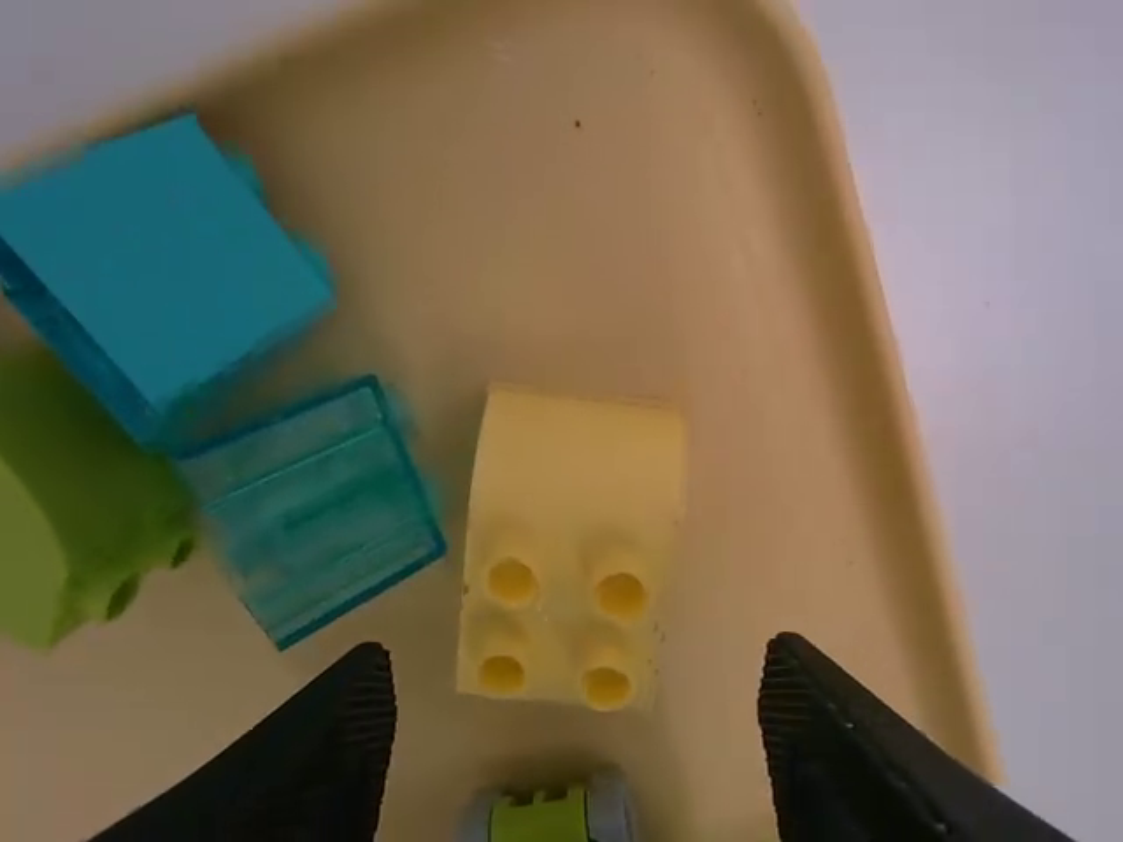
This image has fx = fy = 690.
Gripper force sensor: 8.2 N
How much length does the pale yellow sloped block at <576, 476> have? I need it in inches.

2 inches

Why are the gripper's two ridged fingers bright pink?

They aren't pink; the ridged fingers are black.

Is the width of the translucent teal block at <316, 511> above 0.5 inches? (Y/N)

Y

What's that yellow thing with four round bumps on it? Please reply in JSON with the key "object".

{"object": "toy building block"}

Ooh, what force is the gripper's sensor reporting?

The gripper force sensor reads 8.2 N.

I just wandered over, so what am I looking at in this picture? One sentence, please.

Two dark gripper fingers reach over a tan tray holding a yellow toy block with studs, two blue-teal pieces, a green piece, and a partly visible grey and green object.

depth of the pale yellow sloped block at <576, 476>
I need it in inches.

4 inches

